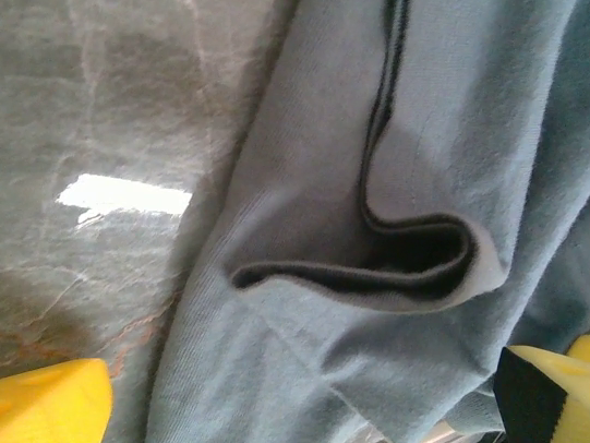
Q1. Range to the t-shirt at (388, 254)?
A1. 124mm

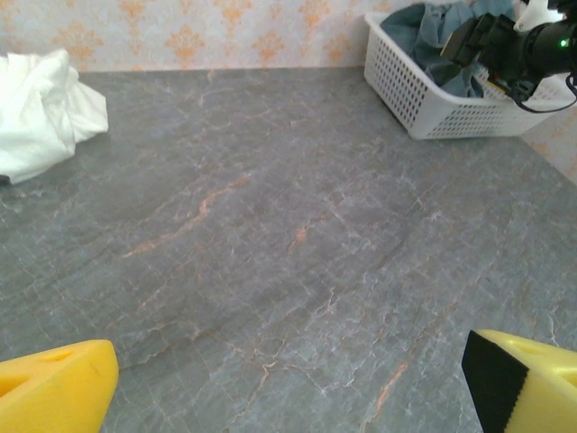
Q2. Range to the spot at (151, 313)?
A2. 308mm

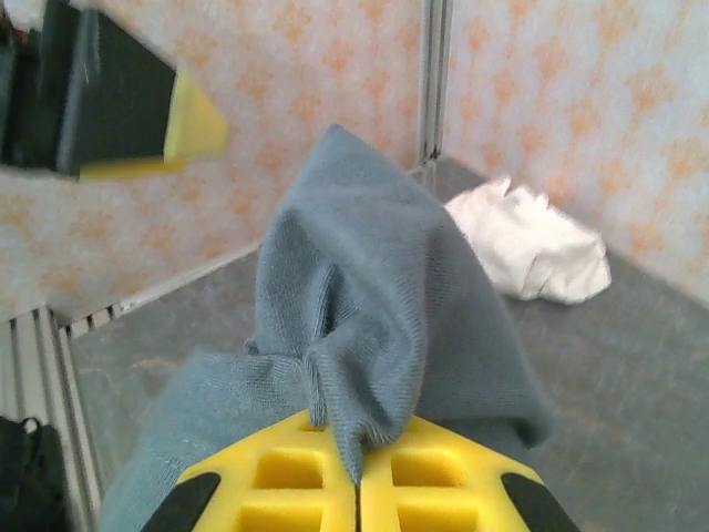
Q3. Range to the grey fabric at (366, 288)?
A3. 84mm

